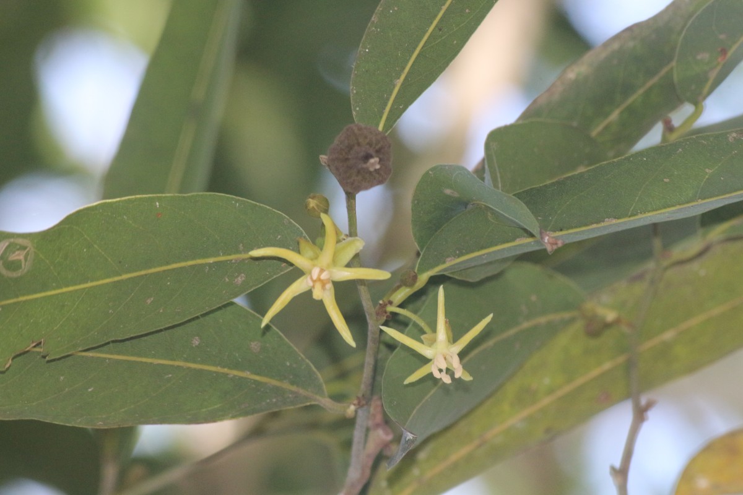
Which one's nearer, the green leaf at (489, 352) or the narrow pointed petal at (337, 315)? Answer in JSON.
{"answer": "narrow pointed petal"}
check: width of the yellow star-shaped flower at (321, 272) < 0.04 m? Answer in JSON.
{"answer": true}
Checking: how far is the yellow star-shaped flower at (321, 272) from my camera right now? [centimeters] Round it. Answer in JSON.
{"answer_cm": 18}
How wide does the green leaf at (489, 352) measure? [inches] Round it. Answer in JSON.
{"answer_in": 1}
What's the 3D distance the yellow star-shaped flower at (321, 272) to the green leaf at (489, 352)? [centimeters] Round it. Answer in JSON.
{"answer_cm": 6}
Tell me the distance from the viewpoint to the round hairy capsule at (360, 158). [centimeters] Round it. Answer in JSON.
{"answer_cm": 18}
